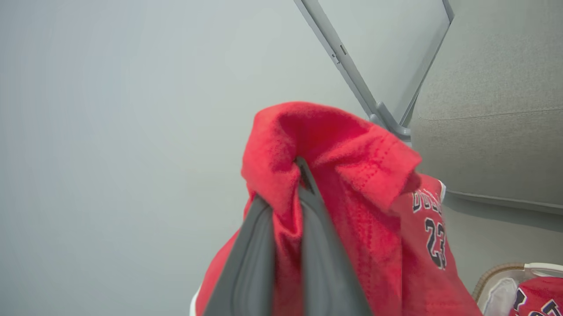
Q: By what amount is pixel <403, 122> deeper than pixel <479, 252> in centimeters?
A: 40.1 centimetres
Q: between pixel <411, 42> and pixel <122, 283> which is further from camera
A: pixel <411, 42>
Q: What is the distance between the camera and pixel <242, 113> in centimeters?
A: 51.0 centimetres
Q: From the camera, how far is pixel <517, 56> in centimeters?
A: 38.7 centimetres
Q: need distance pixel <242, 113> to pixel <517, 56>
Measure in centimeters.
A: 56.4 centimetres
Q: Give the depth of pixel <511, 137> relative to the camera. Measure in centimeters.
A: 36.1 centimetres
Q: What's the as-the-crow-flies distance from pixel <479, 252> to pixel <411, 42> in centimeters?
A: 86.4 centimetres
